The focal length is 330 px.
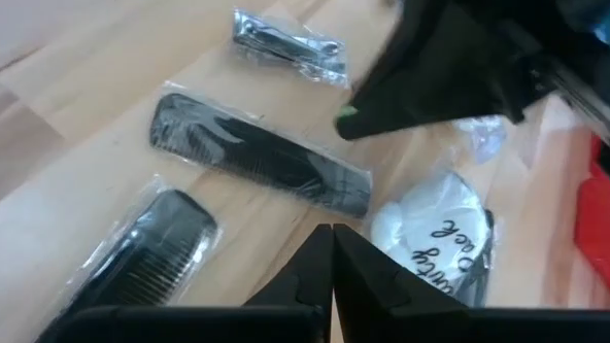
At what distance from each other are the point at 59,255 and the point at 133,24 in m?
0.110

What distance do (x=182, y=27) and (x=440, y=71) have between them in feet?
0.425

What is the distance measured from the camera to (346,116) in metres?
0.165

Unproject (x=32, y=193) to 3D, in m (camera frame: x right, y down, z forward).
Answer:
(-0.103, 0.008, 0.124)

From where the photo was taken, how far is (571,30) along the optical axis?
107 millimetres

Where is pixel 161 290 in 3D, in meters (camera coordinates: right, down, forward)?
(-0.060, 0.050, 0.136)

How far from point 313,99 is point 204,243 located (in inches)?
4.26

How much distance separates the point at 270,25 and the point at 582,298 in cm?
37.2

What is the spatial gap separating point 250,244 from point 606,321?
0.465 ft

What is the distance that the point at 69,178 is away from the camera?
13.2cm

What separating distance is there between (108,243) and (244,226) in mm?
58

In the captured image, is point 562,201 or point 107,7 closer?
point 107,7

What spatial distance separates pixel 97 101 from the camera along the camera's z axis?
5.69 inches

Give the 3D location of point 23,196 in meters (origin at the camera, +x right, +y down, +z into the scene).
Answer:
(-0.105, 0.009, 0.123)

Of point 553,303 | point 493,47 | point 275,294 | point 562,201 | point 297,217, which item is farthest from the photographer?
point 562,201

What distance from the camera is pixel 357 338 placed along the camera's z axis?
0.247 ft

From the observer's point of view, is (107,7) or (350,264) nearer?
(350,264)

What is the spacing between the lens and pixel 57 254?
12.3cm

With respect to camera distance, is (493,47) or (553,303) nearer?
(493,47)

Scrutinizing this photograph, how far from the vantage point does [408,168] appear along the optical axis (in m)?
0.235

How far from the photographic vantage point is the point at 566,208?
34.3cm

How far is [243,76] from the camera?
0.609ft

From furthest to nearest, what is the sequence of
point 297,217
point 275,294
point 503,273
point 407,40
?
point 503,273
point 297,217
point 407,40
point 275,294
